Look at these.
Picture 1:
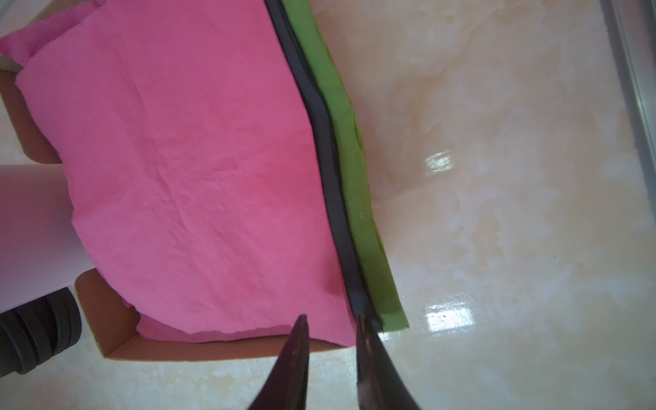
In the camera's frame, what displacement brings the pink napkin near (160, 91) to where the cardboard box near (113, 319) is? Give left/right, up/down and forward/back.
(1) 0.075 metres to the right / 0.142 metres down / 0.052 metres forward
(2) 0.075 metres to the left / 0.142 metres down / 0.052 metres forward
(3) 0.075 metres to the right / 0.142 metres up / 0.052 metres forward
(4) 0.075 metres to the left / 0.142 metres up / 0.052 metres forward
2

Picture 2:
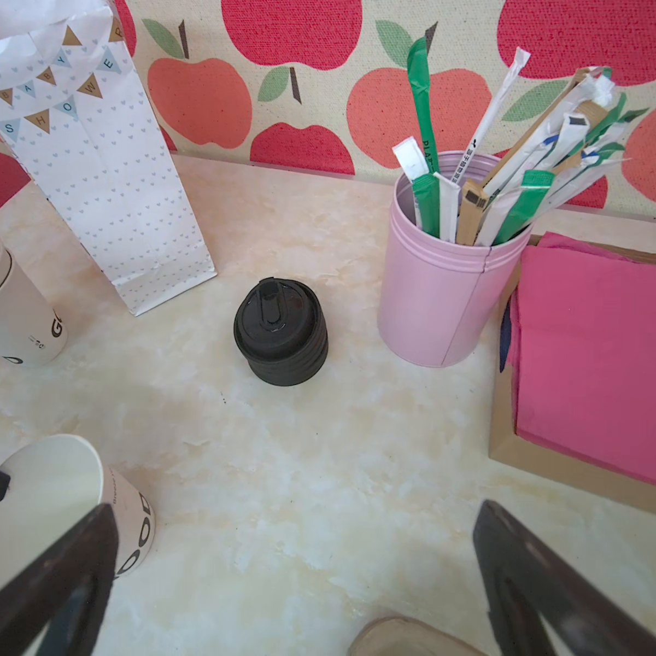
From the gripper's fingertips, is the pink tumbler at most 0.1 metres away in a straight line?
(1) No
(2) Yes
1

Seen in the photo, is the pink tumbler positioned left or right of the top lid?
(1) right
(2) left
1

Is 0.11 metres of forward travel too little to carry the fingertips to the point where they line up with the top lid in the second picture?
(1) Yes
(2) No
1

